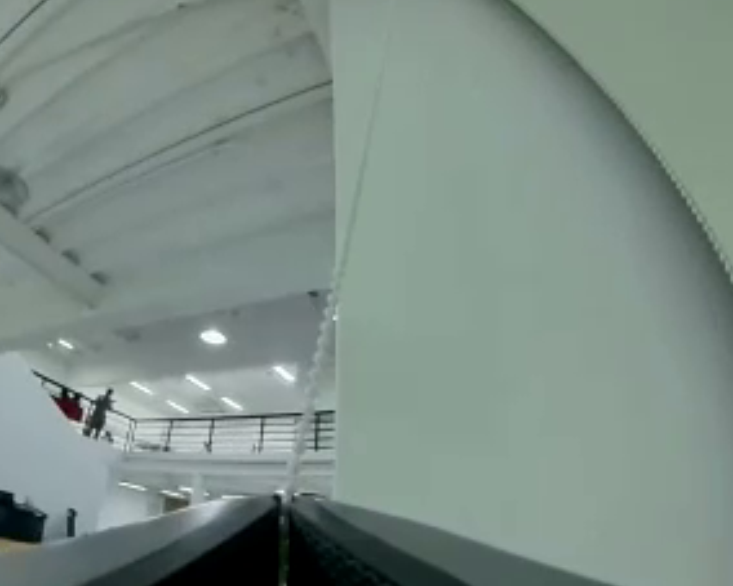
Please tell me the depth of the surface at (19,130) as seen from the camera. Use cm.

Approx. 116.6 centimetres.

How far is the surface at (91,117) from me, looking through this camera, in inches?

Approx. 47.6 inches.

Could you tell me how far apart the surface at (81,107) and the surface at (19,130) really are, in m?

Approx. 0.352 metres.

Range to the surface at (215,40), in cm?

Approx. 107.6 centimetres.

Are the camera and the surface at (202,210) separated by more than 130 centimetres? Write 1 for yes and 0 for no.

1

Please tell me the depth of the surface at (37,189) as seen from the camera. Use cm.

Approx. 143.2 centimetres.

